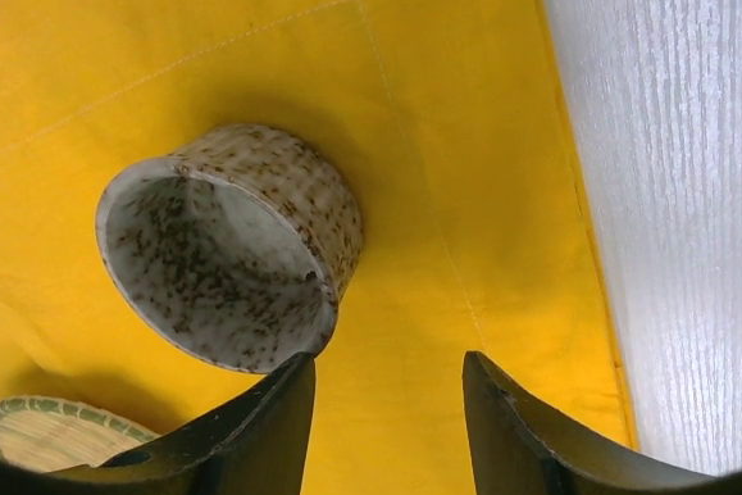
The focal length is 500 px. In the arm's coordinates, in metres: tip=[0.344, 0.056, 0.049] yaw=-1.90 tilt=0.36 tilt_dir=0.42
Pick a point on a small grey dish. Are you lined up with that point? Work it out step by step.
Small grey dish: at (230, 236)
Going straight down, the gripper lands at: (411, 297)
Offset right in the image ~ -0.063 m
Offset up in the image ~ 0.018 m
Image right, in the arm's axes = (cos(yaw), sin(yaw)) = (cos(-1.90), sin(-1.90)) = (-0.323, -0.946)
Image up, in the arm's axes = (-sin(yaw), cos(yaw)) = (0.946, -0.323)
Move = offset right * image right + offset up * image up = -0.063 * (-0.323, -0.946) + 0.018 * (0.946, -0.323) = (0.037, 0.054) m
New position = tip + move = (0.344, 0.056) + (0.037, 0.054) = (0.381, 0.110) m
Distance to move = sqrt(0.037**2 + 0.054**2) = 0.065 m
Lined up (within 0.02 m)? 0.065 >= 0.02, so no
